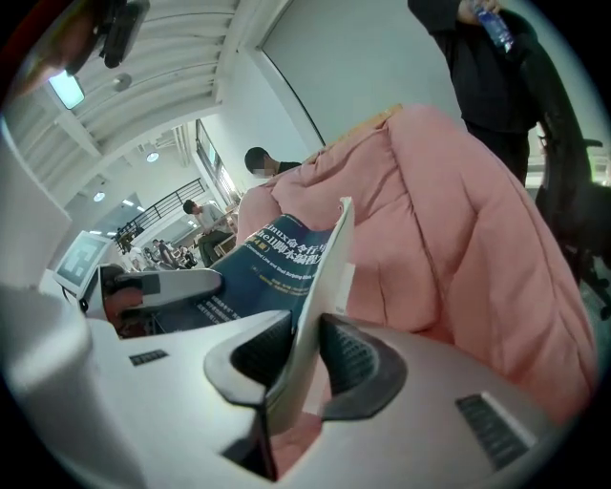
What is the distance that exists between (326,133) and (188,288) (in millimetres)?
1555

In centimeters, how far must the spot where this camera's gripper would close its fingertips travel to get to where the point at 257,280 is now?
5.4

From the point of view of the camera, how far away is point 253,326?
0.075m

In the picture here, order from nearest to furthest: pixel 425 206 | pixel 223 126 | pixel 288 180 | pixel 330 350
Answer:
pixel 330 350 < pixel 425 206 < pixel 288 180 < pixel 223 126

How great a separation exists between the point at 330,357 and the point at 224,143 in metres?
3.300

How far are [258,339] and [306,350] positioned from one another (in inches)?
1.95

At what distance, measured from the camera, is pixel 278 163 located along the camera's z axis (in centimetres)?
105.9

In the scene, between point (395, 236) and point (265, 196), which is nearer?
point (395, 236)

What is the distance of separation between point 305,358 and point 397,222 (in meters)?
0.300

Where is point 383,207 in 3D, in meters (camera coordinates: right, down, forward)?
(0.174, -0.078, 0.297)

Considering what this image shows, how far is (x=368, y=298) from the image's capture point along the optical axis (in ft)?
1.009

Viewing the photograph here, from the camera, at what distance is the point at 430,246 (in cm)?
22.6

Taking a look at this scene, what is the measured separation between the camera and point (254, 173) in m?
1.013

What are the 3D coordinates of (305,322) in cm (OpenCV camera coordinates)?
(0.0, 5.8, 9.6)

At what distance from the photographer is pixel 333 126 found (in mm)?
1086

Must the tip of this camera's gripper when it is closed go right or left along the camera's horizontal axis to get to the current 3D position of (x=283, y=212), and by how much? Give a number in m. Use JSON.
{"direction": "left", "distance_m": 0.064}

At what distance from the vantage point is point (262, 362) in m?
0.068

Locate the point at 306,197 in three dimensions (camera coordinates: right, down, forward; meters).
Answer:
(0.002, -0.119, 0.370)

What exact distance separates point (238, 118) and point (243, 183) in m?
1.297

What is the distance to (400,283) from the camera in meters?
0.262

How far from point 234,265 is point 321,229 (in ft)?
0.897

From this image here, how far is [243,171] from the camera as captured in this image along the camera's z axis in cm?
235.4

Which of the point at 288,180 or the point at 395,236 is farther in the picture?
the point at 288,180

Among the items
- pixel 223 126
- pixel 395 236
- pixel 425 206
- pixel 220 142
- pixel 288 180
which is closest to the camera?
pixel 425 206

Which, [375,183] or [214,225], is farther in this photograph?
[214,225]

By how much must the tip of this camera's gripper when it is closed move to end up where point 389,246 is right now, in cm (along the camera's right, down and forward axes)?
(18.8, -4.3, 17.8)

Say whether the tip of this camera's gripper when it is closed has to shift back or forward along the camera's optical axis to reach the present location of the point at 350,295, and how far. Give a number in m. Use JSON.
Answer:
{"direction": "forward", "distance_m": 0.227}
